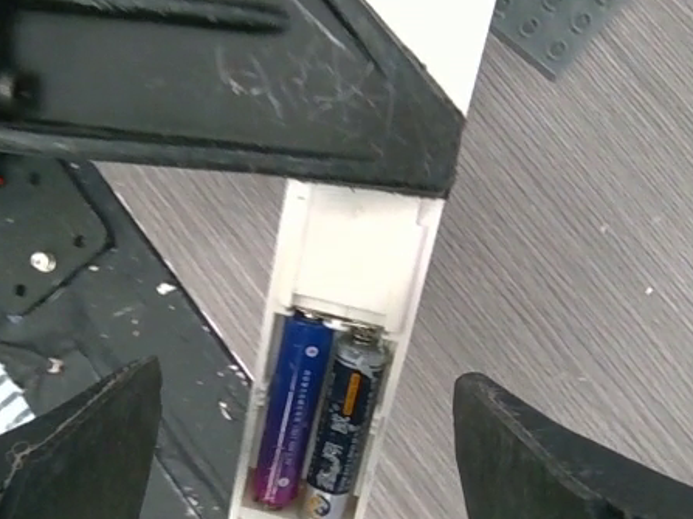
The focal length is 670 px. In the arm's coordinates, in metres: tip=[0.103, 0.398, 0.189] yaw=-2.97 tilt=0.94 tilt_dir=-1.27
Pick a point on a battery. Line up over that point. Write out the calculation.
Battery: pixel (301, 360)
Going straight down, the gripper lands at: (303, 383)
Offset right in the picture ≈ 0.003 m
Offset up in the picture ≈ 0.006 m
Picture right, in the arm's axes = (cos(yaw), sin(yaw)) = (cos(-2.97), sin(-2.97)) = (-0.985, -0.171)
Picture up, in the arm's axes = (-sin(yaw), cos(yaw)) = (0.171, -0.985)
Move = offset right * picture right + offset up * picture up = 0.003 * (-0.985, -0.171) + 0.006 * (0.171, -0.985) = (-0.002, -0.006) m
New position = tip + move = (0.103, 0.398) + (-0.002, -0.006) = (0.101, 0.392) m
Length of the move = sqrt((-0.002)^2 + (-0.006)^2) = 0.006 m
Lined up before moving (within 0.02 m)? 0.006 < 0.02, so yes
